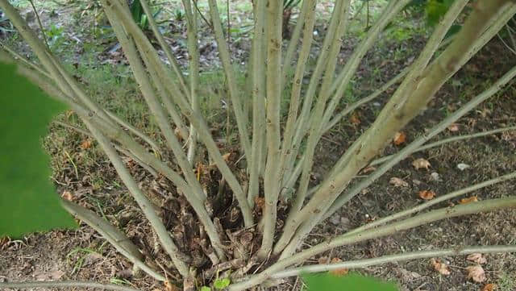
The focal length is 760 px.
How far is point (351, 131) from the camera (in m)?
2.279
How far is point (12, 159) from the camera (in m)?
0.865
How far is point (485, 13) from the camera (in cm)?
89.3
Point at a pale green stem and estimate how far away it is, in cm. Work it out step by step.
Location: (111, 236)
Edge pixels: (61, 199), (165, 280)
Apparent size = √((165 - 61)² + (280 - 199)²) = 132 px
True size ≈ 27.0 cm
Depth = focal length · true size / apparent size = 760 · 27.0 / 132 = 155.5 cm
